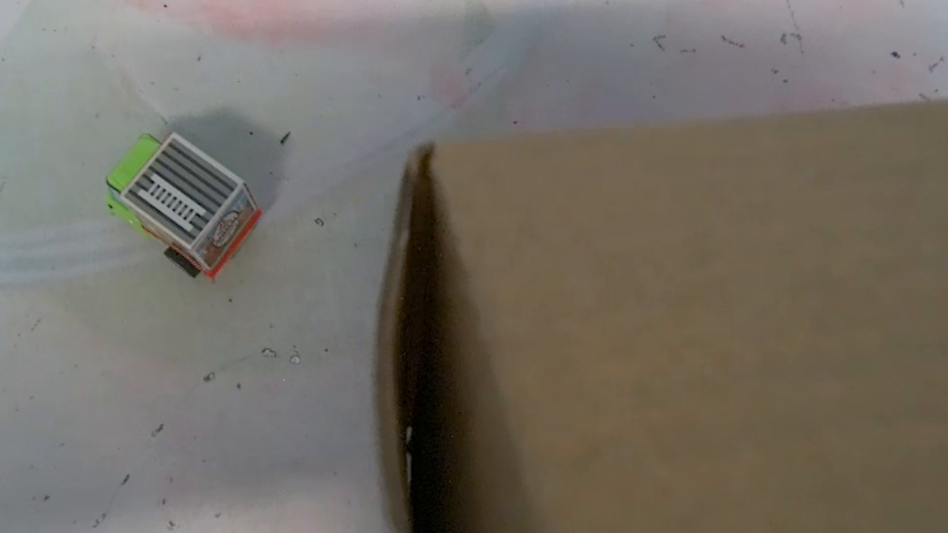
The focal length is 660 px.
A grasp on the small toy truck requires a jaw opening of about 3 cm.
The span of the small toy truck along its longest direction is 5 cm.
